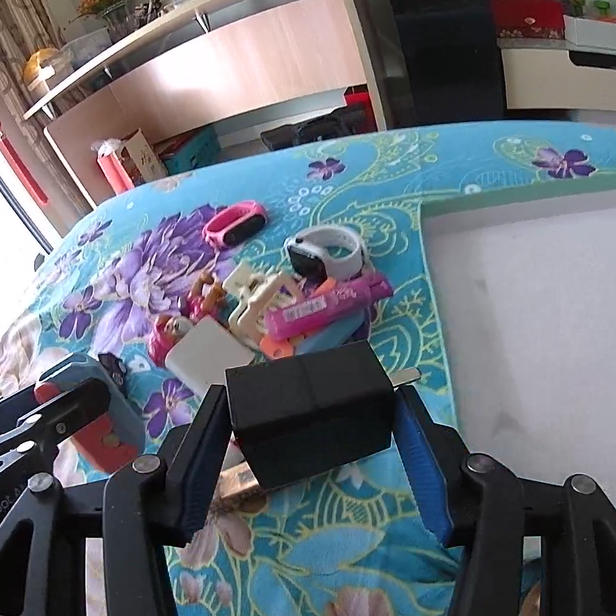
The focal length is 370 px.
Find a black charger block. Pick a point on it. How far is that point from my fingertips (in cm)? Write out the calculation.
Where the fingertips would meet: pixel (311, 401), depth: about 12.9 cm
Black charger block: pixel (305, 416), depth: about 10.7 cm
Ahead = object depth - fingertip depth = 10.7 - 12.9 = -2.2 cm
Right of the fingertips: about -0.2 cm
Down from the fingertips: about -0.1 cm
Straight-line distance = sqrt(ahead^2 + right^2 + down^2) = sqrt((-2.2)^2 + (-0.2)^2 + (-0.1)^2) = 2.2 cm
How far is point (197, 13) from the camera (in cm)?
105.4
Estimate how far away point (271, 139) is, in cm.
126.8
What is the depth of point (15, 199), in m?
1.189
